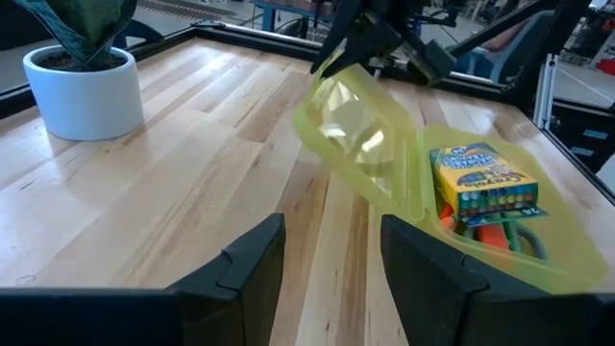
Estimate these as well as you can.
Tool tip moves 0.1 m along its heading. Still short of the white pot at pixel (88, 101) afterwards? yes
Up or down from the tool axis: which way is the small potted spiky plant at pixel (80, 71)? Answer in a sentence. In the gripper's frame, the vertical direction toward the small potted spiky plant at pixel (80, 71) is up.
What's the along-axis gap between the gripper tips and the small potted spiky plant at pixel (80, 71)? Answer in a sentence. To be level with the small potted spiky plant at pixel (80, 71), the gripper must still advance 22.5 cm.
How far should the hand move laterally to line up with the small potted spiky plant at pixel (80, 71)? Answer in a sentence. Laterally, the small potted spiky plant at pixel (80, 71) lies away from the gripper tips by 23.9 cm left.
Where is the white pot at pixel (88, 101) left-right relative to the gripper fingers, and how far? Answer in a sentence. Taken left-right from the claw, the white pot at pixel (88, 101) is located 23.0 cm left.
